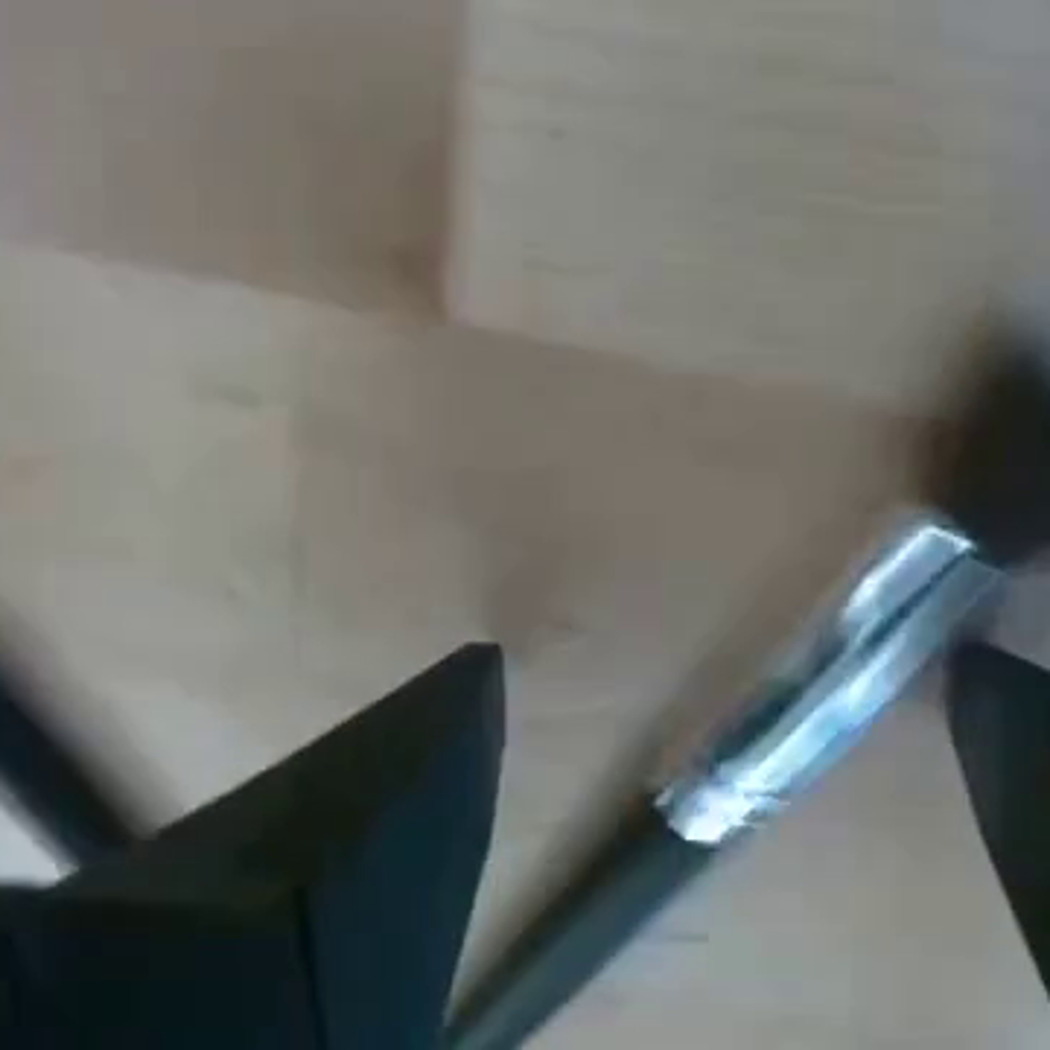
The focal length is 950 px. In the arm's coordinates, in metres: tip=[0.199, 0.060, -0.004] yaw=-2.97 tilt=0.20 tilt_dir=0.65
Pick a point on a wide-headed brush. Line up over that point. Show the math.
Wide-headed brush: pixel (853, 686)
Going straight down, the gripper lands at: (752, 680)
Gap right in the picture ≈ 0.011 m
Gap up in the picture ≈ 0.001 m
Picture right, in the arm's axes = (cos(yaw), sin(yaw)) = (cos(-2.97), sin(-2.97)) = (-0.985, -0.171)
Picture up, in the arm's axes = (-sin(yaw), cos(yaw)) = (0.171, -0.985)
Move = gap right × picture right + gap up × picture up = 0.011 × (-0.985, -0.171) + 0.001 × (0.171, -0.985) = (-0.011, -0.003) m
New position = tip + move = (0.199, 0.060) + (-0.011, -0.003) = (0.188, 0.057) m
Length of the move = √((-0.011)² + (-0.003)²) = 0.011 m
Lined up before the move (within 0.02 m)? 0.011 < 0.02, so yes
